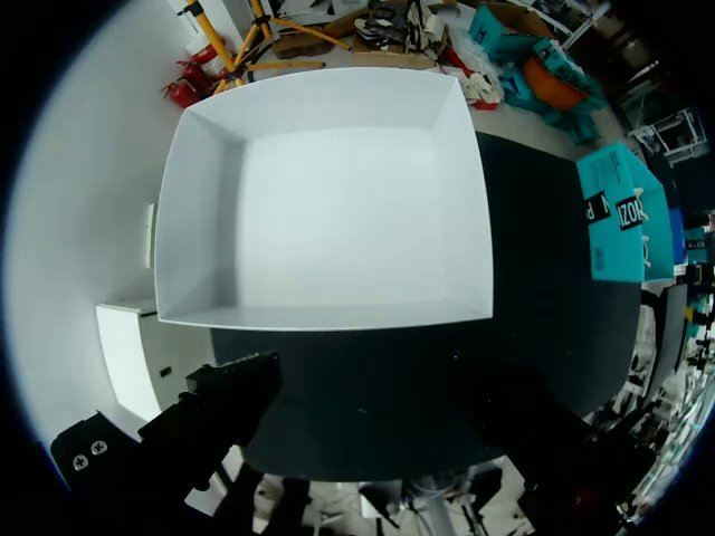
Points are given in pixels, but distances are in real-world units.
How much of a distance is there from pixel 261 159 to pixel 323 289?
24.4 cm

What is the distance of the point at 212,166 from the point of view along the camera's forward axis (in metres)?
0.304

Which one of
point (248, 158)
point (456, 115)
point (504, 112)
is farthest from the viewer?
point (504, 112)

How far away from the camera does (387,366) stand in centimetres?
34.5

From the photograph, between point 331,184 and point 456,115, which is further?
point 331,184

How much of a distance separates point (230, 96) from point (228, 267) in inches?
10.45

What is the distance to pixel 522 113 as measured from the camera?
105.8cm

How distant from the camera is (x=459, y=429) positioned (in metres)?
0.349

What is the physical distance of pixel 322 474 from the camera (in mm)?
349

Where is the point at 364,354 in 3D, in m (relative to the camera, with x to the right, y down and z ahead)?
(0.001, 0.122, 0.345)

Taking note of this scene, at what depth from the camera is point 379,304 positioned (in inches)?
13.54

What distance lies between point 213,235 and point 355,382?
334 mm

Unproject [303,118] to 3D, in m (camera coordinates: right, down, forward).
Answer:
(-0.094, -0.242, 0.301)

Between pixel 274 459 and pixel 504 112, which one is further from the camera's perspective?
pixel 504 112

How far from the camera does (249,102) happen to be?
23.5 cm

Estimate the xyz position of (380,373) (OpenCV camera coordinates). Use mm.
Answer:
(26, 155, 345)

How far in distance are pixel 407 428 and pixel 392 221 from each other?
0.351 metres

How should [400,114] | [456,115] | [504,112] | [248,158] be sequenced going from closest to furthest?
[456,115], [400,114], [248,158], [504,112]

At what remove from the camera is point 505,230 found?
34.5 centimetres

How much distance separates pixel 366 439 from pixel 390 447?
0.162ft

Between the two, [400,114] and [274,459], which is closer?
[400,114]

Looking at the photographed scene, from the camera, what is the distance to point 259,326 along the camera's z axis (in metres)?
0.208

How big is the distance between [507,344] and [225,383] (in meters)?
0.422
